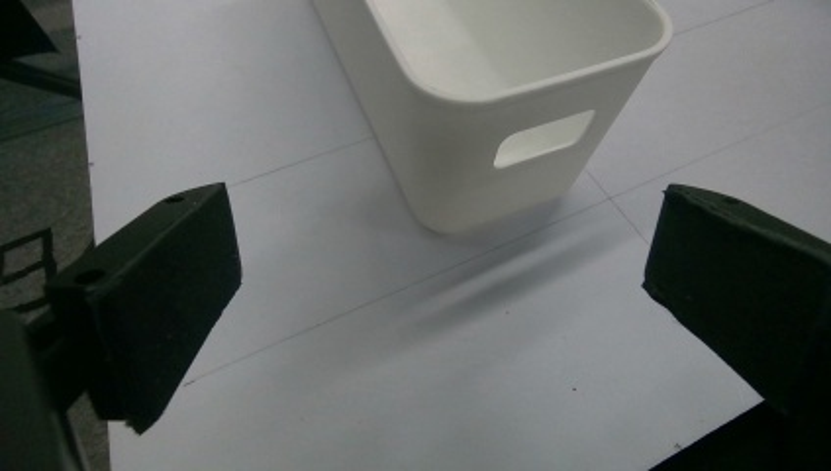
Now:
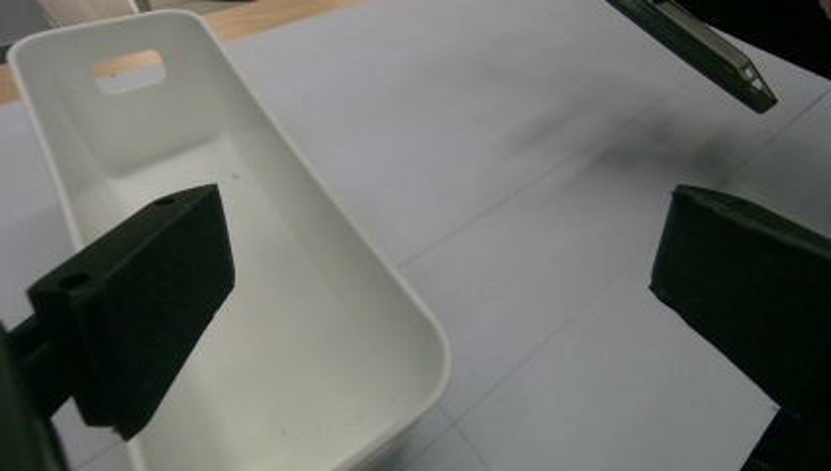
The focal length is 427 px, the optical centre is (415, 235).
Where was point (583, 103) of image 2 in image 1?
out of view
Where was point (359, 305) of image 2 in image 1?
[537, 68]
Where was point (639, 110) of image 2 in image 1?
out of view
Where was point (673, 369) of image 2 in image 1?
out of view
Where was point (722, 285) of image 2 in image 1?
on the gripper
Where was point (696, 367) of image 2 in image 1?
out of view
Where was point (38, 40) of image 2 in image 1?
out of view
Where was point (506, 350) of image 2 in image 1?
[671, 152]
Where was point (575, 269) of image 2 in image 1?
[758, 99]
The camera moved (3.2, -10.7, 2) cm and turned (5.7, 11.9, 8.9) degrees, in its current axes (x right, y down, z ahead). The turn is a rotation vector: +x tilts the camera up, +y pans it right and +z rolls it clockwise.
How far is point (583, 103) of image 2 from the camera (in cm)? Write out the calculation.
In image 1: out of view, so can't triangulate
Depth by eye ≈ 39.9 cm
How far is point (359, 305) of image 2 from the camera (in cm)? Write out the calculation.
In image 1: (537, 68)
Lens distortion: small
Without the rotation = (537, 68) rotated by (-5.7, -11.9, -8.9) degrees = (421, 110)
Disparity in y = 110 - 305 = -195 px
Pixels from centre = 110 - 235 = -125 px
Depth = (focal length * move down - pixels from centre * move ahead) / disparity = (427 * (-10.7) - (-125) * 2) / (-195) = (-4568.9 - (-250)) / (-195) = -4318.9 / (-195) = 22.1 cm
